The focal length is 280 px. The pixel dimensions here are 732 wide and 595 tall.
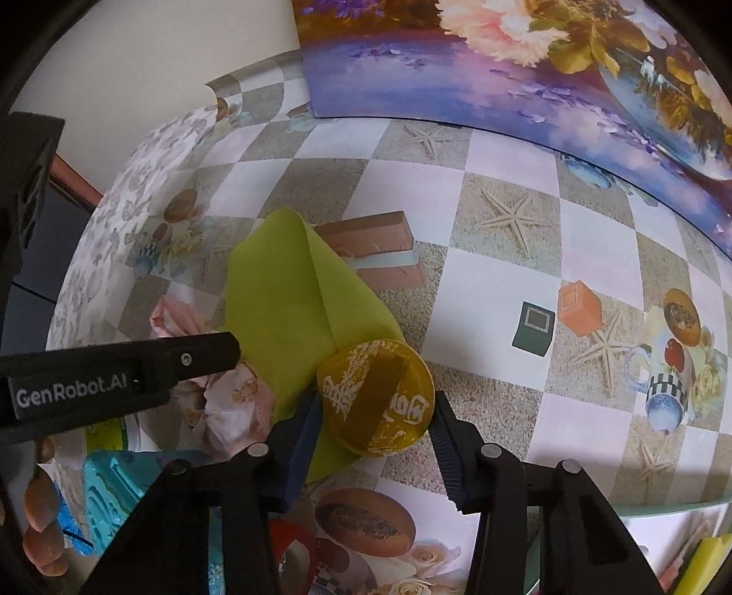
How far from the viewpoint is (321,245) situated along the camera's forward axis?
14.5 cm

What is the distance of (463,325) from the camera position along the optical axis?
0.436 ft

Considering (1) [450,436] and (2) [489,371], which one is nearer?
(1) [450,436]

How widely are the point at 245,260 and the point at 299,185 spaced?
6.9cm

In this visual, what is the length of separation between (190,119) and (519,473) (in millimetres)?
541

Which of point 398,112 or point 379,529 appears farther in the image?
point 398,112

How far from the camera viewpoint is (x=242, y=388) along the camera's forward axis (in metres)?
0.120

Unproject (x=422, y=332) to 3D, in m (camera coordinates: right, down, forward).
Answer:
(0.026, 0.005, 0.136)

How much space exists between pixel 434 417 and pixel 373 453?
30mm

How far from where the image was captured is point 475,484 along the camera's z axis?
0.066 meters

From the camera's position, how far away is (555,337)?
0.397 feet

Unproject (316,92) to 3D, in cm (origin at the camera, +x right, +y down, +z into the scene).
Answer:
(-4.6, -19.6, 17.7)

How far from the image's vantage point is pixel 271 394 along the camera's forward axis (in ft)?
0.417

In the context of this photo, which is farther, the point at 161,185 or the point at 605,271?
the point at 161,185

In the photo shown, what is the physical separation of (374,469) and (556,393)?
0.097m

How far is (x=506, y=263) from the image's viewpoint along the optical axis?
13.6cm

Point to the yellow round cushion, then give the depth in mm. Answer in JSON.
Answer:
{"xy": [375, 396], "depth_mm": 108}

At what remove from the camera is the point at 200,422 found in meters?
0.117
